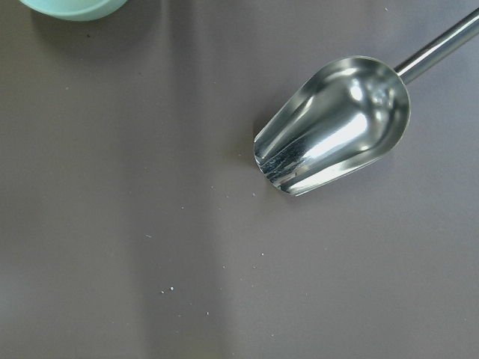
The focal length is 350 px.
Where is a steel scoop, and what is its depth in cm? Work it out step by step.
Position in the image: (333, 123)
Edge pixels: (342, 59), (404, 129)
Size in the image = √((404 − 342)² + (129 − 59)²) = 94 px
Actual size ≈ 8.3 cm
Depth = focal length × actual size / size in the image = 350 × 8.3 / 94 = 30.9 cm
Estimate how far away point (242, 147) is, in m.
0.354
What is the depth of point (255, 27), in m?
0.347
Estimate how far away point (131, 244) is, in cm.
36.3
